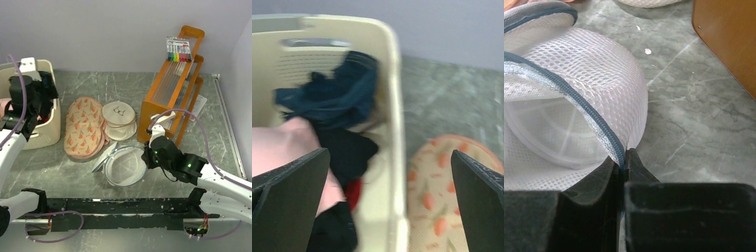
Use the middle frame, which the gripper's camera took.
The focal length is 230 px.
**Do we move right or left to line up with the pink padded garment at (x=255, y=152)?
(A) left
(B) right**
(A) left

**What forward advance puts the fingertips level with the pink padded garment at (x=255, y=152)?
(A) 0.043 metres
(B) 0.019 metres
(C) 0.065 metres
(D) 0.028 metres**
(C) 0.065 metres

